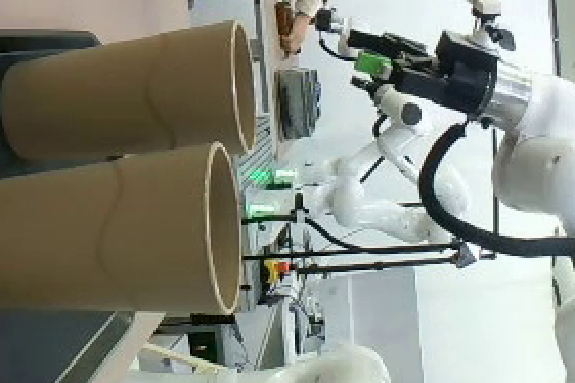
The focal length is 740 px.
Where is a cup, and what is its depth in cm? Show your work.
Position in the image: (131, 234)
Edges: (82, 166), (82, 308)
Span in the image = 308 − 166 = 142 px
True span ≈ 7.0 cm
Distance = focal length × true span ÷ span in the image = 740 × 7.0 ÷ 142 = 36.5 cm
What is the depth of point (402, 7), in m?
3.716
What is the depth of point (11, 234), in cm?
34.7
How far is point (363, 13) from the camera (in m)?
3.736
